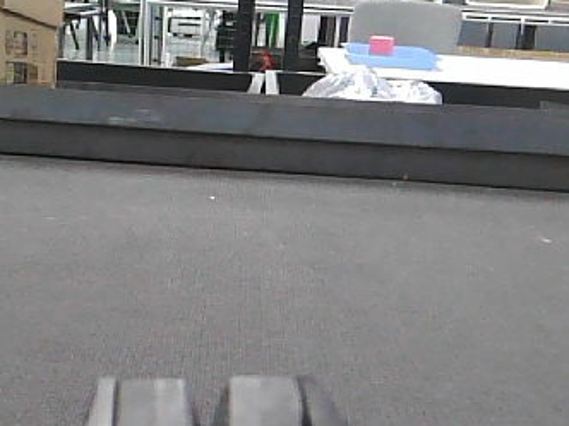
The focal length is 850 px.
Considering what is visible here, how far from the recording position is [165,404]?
10.2 cm

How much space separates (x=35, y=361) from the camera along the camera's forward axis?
0.487 m

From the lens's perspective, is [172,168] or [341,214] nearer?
[341,214]

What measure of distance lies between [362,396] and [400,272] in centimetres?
20.6

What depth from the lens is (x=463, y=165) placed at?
0.938 meters

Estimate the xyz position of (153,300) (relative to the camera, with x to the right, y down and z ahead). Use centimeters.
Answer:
(-9.1, 6.1, 58.3)

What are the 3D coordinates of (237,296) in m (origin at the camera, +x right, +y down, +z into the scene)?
(-0.034, 0.060, 0.602)

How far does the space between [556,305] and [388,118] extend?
0.337 m

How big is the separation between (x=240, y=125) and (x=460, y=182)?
0.247 metres

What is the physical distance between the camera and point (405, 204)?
857 millimetres

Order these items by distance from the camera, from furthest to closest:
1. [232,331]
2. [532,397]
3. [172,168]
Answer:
1. [172,168]
2. [232,331]
3. [532,397]

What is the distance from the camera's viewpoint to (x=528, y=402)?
1.615ft

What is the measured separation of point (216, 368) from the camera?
49.8cm

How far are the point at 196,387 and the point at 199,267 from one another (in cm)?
18.3

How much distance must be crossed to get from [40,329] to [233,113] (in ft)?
1.438

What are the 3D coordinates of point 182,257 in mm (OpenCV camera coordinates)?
(-81, 35, 666)

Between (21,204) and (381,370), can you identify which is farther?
(21,204)

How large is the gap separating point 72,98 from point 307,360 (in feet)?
1.655

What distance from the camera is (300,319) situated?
1.892 feet

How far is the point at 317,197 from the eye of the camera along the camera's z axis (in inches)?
33.83

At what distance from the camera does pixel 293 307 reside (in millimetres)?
594

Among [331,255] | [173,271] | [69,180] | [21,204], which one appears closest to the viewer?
[173,271]

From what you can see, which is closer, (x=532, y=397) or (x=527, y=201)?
(x=532, y=397)
